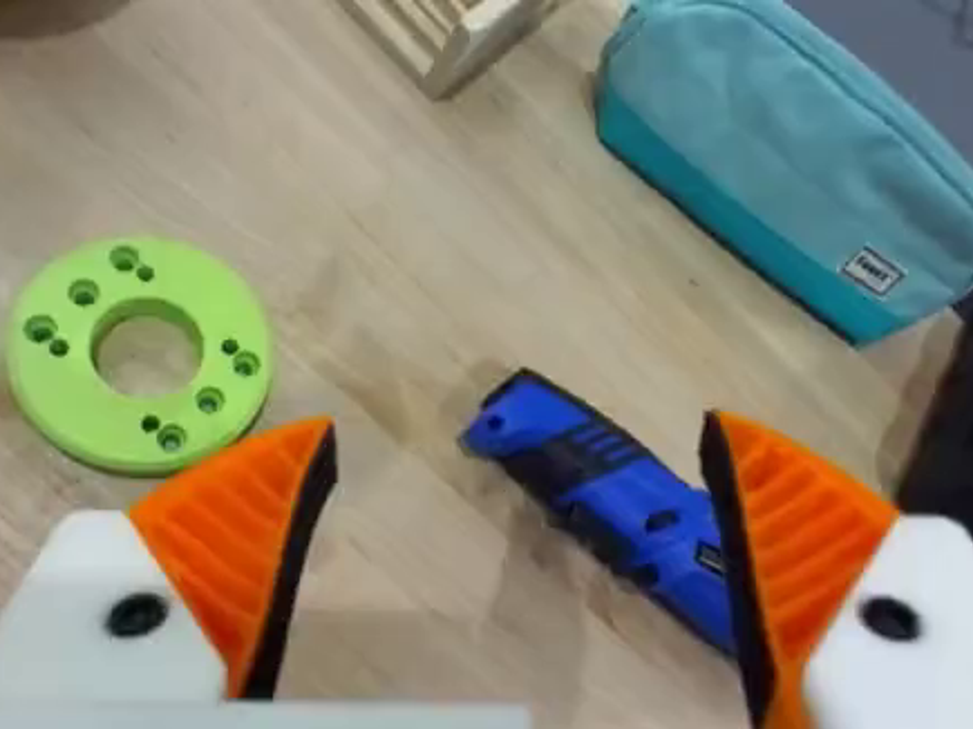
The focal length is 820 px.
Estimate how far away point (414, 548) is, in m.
0.338
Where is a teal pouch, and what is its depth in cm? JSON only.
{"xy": [801, 157], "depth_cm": 40.3}
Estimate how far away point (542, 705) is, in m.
0.345
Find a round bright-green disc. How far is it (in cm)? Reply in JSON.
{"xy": [135, 352], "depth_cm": 30.8}
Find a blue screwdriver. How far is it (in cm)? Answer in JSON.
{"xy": [605, 490], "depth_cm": 34.1}
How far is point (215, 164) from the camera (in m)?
0.342
